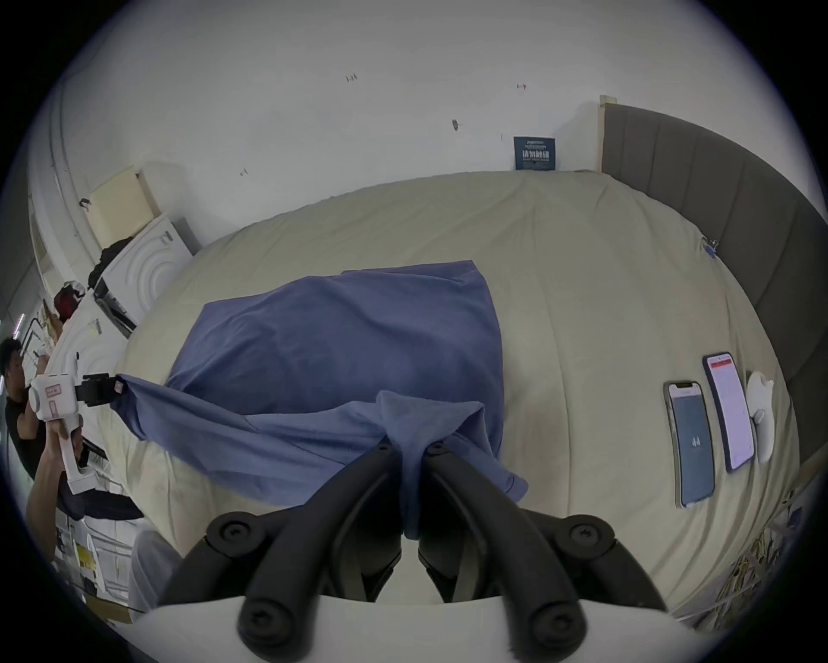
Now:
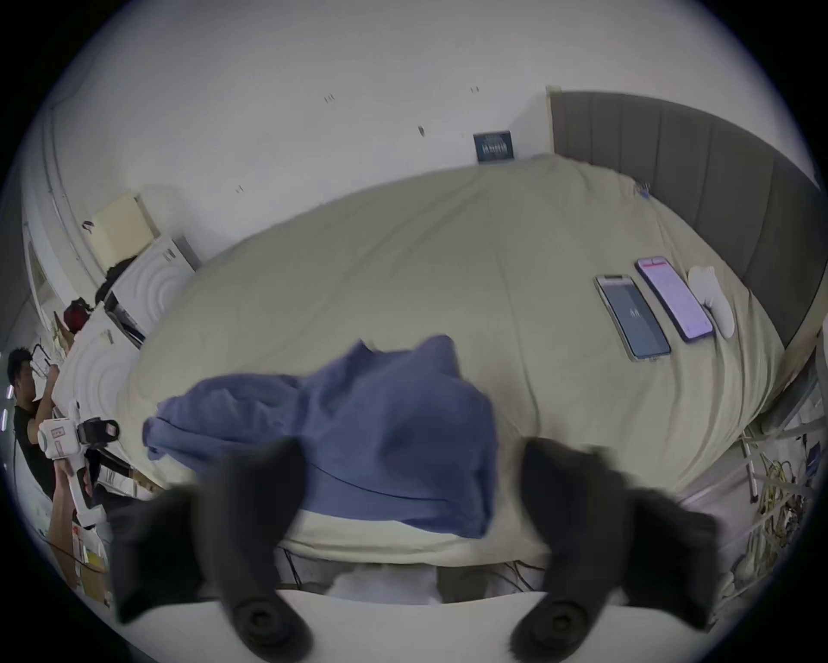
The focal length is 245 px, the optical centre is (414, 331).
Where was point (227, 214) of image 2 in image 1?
[231, 198]
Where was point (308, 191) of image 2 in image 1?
[317, 181]
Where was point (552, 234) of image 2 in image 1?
[610, 282]
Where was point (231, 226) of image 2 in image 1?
[234, 211]
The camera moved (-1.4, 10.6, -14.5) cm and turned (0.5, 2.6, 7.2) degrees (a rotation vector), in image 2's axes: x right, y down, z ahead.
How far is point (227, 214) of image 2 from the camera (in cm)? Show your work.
In image 1: (231, 198)
Lens distortion: too large to triangulate
Estimated depth ≈ 102.9 cm
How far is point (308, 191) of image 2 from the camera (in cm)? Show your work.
In image 1: (317, 181)
Lens distortion: too large to triangulate
Estimated depth ≈ 101.7 cm
